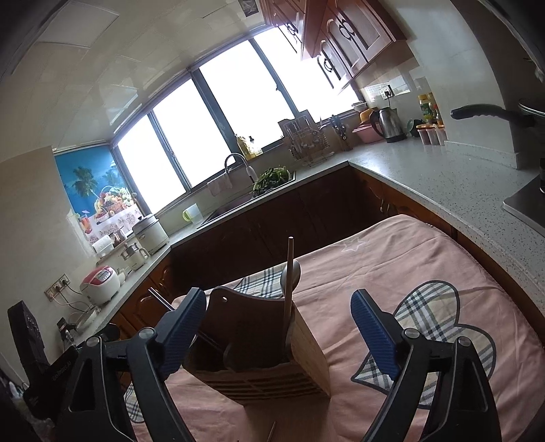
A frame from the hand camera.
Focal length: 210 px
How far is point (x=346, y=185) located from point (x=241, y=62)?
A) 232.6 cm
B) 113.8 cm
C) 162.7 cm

C)

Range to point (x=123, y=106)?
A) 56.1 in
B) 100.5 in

A)

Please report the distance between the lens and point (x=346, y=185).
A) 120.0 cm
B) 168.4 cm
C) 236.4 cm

A)

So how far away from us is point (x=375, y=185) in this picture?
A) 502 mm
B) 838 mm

B)

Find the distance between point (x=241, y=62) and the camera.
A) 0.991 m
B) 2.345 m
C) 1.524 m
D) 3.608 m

C)

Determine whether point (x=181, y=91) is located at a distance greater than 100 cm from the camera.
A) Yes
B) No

A)

